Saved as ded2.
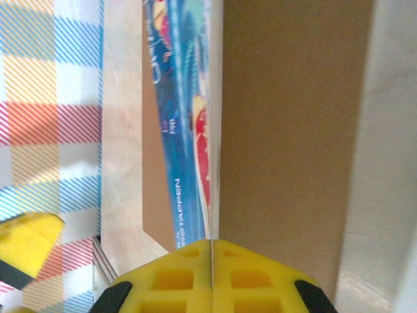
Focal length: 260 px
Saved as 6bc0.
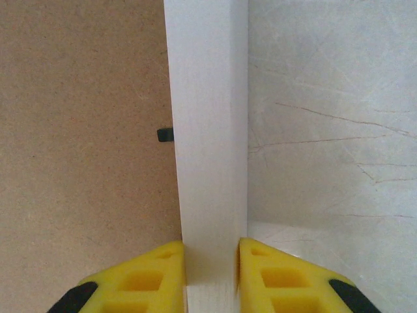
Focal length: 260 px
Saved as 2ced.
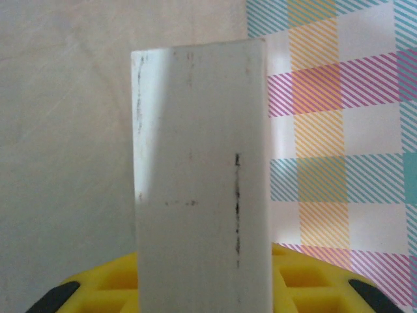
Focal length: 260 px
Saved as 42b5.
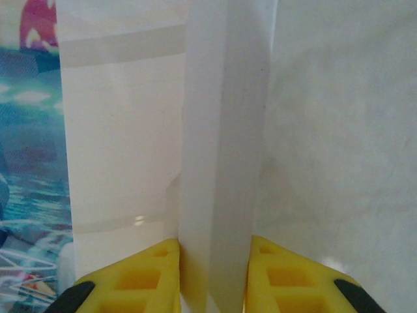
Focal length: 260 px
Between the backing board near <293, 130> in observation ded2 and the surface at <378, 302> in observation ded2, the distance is 123 millimetres.
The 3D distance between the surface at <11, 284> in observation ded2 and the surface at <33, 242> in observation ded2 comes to 42 millimetres.
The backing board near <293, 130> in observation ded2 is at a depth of 194 millimetres.
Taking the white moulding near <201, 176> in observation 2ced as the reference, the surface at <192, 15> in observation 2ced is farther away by 268 millimetres.
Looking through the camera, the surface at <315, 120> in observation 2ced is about 497 millimetres away.
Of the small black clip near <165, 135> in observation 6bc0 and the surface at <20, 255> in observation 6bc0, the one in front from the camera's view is the small black clip near <165, 135> in observation 6bc0.
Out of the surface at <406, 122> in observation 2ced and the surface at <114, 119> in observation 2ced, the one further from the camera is the surface at <406, 122> in observation 2ced.
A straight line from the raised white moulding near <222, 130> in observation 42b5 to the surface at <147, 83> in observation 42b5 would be 41 millimetres long.
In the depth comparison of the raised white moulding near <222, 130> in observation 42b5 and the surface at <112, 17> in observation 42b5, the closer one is the raised white moulding near <222, 130> in observation 42b5.
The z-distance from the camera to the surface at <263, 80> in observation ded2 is 213 millimetres.
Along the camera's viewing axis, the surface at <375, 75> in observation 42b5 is 79 millimetres out.
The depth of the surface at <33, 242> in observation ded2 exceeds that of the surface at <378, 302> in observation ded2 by 59 millimetres.
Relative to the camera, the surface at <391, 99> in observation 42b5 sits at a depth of 79 millimetres.
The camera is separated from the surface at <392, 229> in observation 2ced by 445 millimetres.
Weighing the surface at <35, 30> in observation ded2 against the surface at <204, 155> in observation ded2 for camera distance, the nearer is the surface at <204, 155> in observation ded2.
